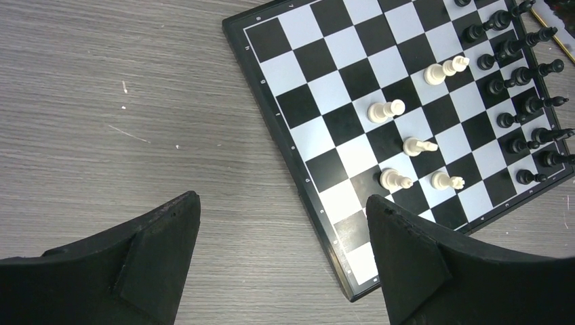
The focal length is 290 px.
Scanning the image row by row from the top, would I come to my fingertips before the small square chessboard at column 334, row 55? No.
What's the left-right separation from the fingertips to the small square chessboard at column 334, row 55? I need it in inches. Probably 1.8in right.
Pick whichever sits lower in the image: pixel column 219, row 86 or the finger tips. The finger tips are lower in the image.
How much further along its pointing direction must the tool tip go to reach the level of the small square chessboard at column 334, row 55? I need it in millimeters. Around 163mm to go.
